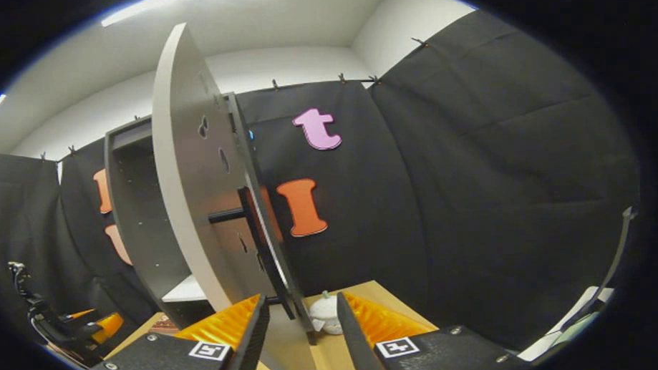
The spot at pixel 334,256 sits 37.6 inches from the camera.
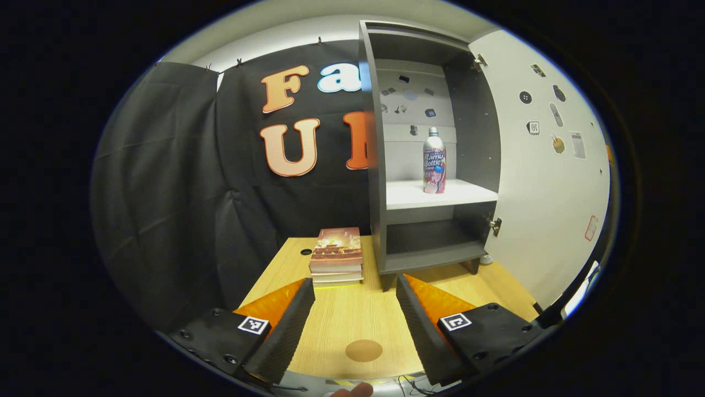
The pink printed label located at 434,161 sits 16.8 inches from the camera.
